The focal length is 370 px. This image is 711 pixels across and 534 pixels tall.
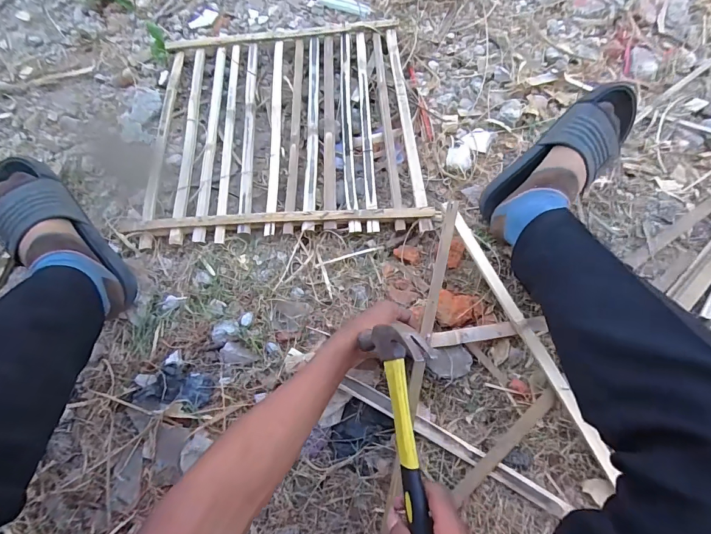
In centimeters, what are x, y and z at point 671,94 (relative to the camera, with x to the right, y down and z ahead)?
(61.7, -33.5, 71.6)

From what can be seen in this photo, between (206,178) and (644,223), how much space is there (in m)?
0.750

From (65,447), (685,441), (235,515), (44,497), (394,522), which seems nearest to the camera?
(685,441)

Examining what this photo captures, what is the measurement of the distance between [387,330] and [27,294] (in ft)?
1.250

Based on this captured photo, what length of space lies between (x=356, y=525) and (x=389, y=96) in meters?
0.713

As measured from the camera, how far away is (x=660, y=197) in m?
0.630

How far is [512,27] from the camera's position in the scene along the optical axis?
0.826 meters

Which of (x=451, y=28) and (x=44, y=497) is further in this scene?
(x=451, y=28)

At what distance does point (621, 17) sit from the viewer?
80.4 centimetres

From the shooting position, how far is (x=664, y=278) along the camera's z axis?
0.549 m

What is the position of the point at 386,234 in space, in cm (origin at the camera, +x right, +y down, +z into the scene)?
(5.3, -5.4, 61.5)

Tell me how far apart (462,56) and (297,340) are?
2.273 ft

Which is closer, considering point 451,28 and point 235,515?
point 235,515

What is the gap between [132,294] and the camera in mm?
551

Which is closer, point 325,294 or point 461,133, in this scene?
point 325,294

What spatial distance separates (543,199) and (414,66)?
0.452 meters

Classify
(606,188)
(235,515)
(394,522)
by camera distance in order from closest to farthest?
(235,515)
(394,522)
(606,188)

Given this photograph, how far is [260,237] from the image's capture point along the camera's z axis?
24.37 inches

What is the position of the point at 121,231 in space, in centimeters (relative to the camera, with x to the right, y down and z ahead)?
(-38.6, -5.9, 60.6)

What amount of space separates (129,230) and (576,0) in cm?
106.1

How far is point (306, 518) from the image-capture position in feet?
1.489

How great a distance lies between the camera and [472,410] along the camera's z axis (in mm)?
473

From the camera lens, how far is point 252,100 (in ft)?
2.367
